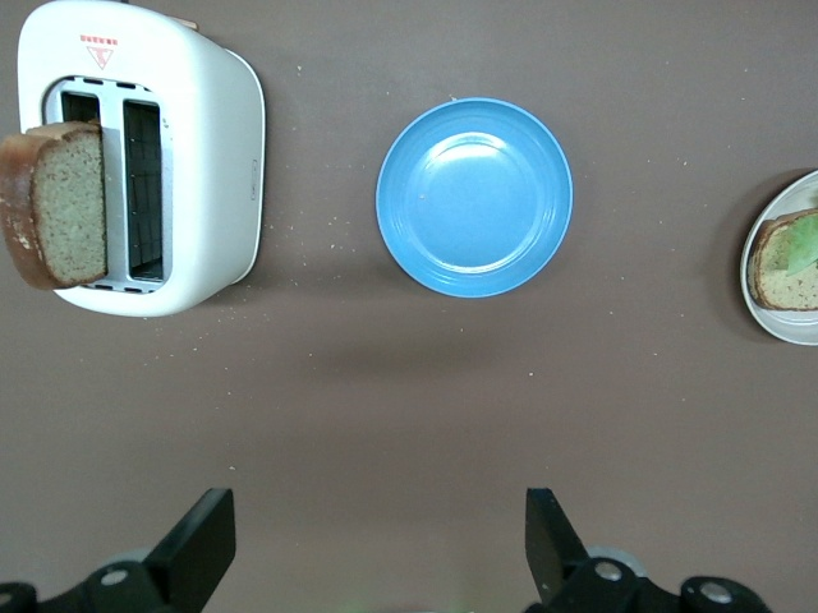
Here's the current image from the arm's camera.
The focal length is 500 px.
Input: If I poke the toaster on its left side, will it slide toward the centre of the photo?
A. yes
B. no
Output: A.
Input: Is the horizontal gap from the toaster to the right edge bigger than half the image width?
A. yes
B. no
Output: A.
